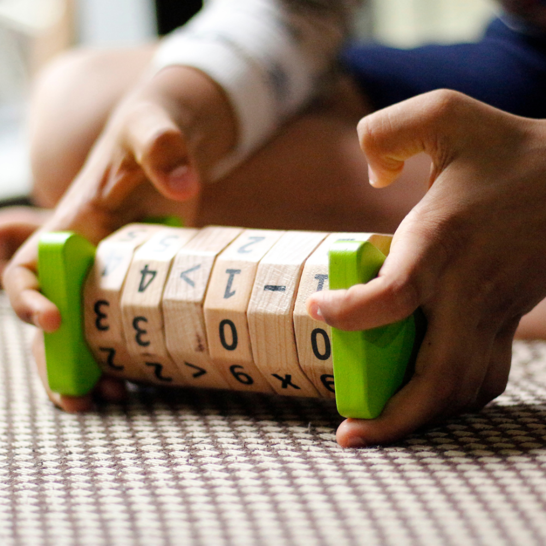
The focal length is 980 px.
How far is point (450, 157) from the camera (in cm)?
34.9
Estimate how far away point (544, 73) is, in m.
0.51
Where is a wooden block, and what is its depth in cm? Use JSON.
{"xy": [279, 313], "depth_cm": 34.8}
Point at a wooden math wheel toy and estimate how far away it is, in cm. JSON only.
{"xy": [218, 314], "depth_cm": 35.9}
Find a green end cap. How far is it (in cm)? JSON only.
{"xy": [366, 349], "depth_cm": 33.0}
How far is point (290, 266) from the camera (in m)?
0.35
